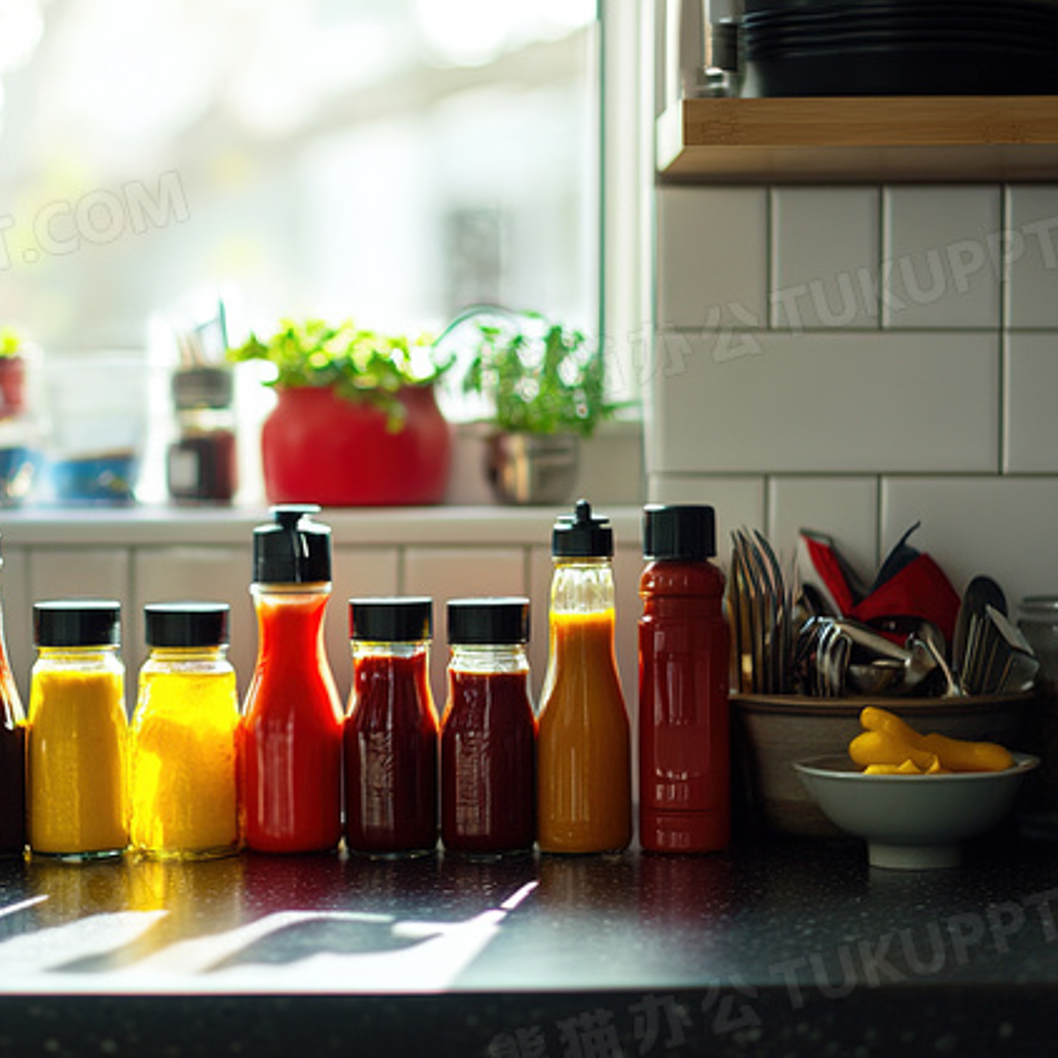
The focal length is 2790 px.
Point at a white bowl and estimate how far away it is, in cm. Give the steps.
Pixel: (911, 808)
Edges: (811, 796), (1006, 811)
Span in the image = √((1006 − 811)² + (811 − 796)²) = 196 px
Real span ≈ 10.6 cm
Depth = focal length × real span / span in the image = 2790 × 10.6 / 196 = 150.9 cm
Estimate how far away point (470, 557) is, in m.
1.761
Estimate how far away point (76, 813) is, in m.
1.545
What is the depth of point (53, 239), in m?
1.945
